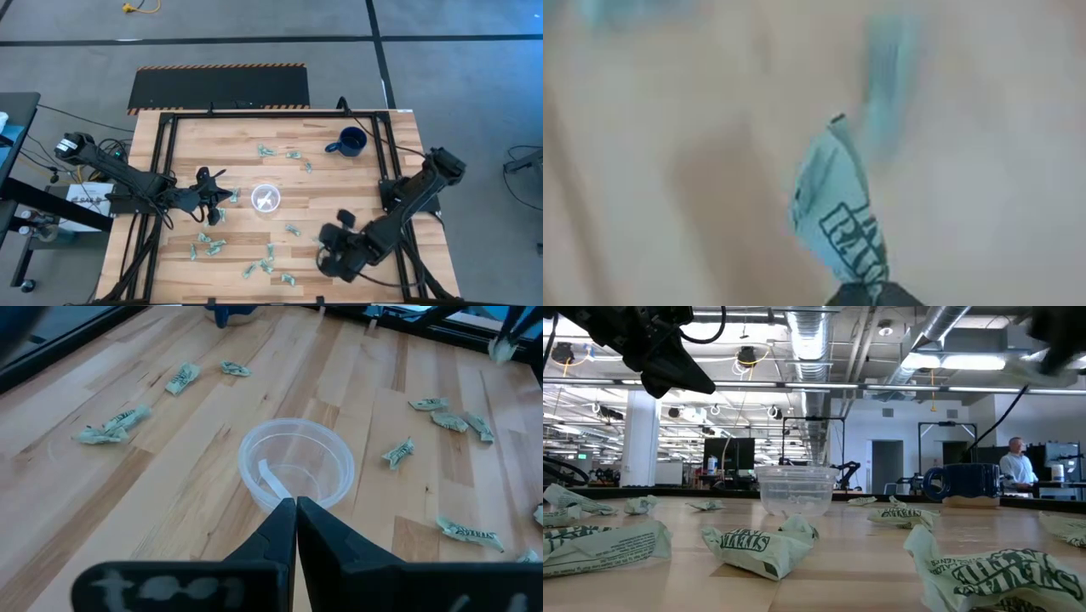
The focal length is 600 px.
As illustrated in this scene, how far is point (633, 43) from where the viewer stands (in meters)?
0.258

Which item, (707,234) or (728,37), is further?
(728,37)

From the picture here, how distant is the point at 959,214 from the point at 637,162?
0.130m

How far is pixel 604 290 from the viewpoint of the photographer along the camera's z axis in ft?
0.747

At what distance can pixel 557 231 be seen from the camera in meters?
0.235

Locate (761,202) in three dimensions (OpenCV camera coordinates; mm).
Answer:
(-21, 20, 236)

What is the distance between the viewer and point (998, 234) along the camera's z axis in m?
0.229

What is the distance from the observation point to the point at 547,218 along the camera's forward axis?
237mm

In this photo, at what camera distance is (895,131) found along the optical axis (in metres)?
0.243

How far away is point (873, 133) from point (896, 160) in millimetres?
15

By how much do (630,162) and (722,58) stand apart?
0.189ft

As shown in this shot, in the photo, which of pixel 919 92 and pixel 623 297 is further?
pixel 919 92

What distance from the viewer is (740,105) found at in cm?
24.8

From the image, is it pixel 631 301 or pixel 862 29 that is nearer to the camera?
pixel 631 301

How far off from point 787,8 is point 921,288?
0.129 meters

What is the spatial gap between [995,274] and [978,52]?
91 millimetres

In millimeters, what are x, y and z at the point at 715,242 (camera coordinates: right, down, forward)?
(-39, 35, 232)

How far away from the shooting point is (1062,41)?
0.252 m

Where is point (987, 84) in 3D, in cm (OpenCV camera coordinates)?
(7.1, -2.8, 24.7)

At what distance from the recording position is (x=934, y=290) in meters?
0.224

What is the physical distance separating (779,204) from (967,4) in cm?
11.6
